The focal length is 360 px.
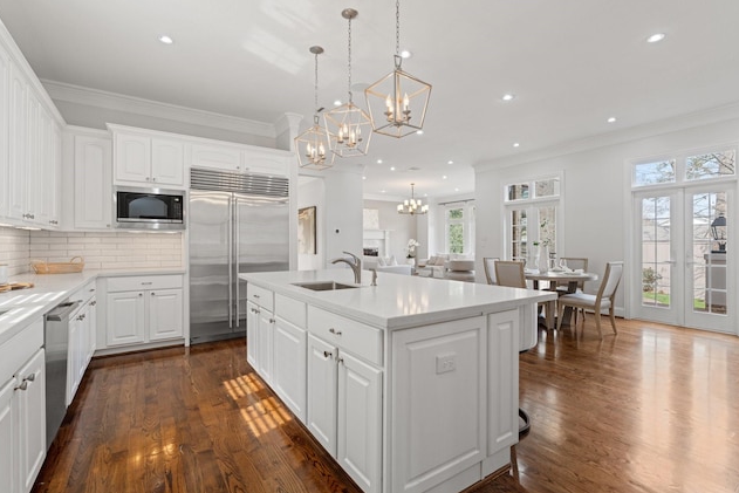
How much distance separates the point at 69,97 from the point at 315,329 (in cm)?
431

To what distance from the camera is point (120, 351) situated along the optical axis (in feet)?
12.6

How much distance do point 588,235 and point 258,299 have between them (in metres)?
5.66

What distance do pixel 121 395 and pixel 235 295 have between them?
5.65ft

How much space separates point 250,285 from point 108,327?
1749mm

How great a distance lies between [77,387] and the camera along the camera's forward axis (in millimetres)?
2820

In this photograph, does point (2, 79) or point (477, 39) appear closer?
point (2, 79)

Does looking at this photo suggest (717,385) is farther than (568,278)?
No

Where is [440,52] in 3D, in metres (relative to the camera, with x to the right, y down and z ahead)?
(0.66, -1.80, 3.34)

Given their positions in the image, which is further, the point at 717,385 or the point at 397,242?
the point at 397,242

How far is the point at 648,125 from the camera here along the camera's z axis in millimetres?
5365

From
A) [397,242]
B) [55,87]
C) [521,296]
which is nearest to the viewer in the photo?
[521,296]

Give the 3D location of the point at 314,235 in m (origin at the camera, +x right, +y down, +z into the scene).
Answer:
(-1.25, -0.24, 8.20)

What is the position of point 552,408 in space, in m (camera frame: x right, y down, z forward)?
(1.30, 1.15, 2.59)

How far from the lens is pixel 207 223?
426 centimetres

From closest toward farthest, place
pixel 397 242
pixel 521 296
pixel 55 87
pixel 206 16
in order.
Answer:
pixel 521 296, pixel 206 16, pixel 55 87, pixel 397 242

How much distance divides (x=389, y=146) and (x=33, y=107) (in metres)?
4.89

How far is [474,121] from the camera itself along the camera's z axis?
5274 millimetres

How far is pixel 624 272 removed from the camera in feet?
18.7

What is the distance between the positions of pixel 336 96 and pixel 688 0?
10.6 feet

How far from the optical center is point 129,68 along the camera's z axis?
3626 mm

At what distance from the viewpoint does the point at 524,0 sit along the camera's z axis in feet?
8.64

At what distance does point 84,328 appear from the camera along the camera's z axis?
300 centimetres
